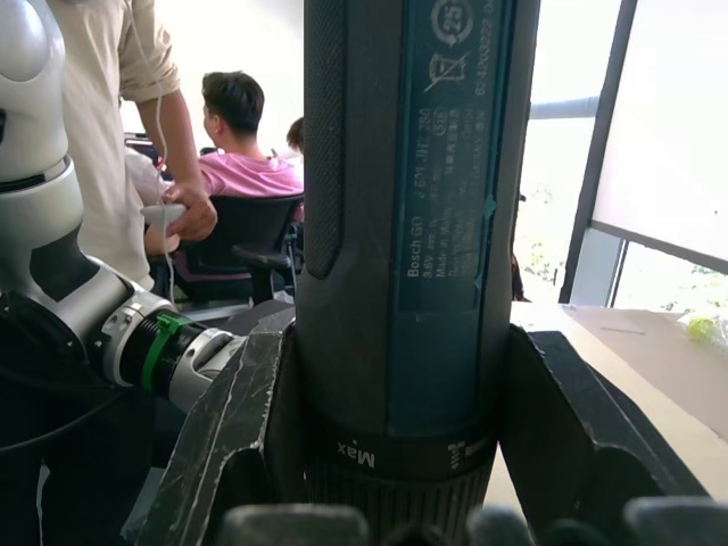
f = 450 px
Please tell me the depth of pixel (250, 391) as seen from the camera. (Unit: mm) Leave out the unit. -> 65
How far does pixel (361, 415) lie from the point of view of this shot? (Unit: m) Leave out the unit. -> 0.073
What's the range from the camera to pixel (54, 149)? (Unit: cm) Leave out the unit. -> 24.8
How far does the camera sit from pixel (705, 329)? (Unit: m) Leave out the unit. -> 0.576
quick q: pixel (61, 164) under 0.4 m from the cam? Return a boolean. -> true
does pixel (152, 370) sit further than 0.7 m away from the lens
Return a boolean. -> false
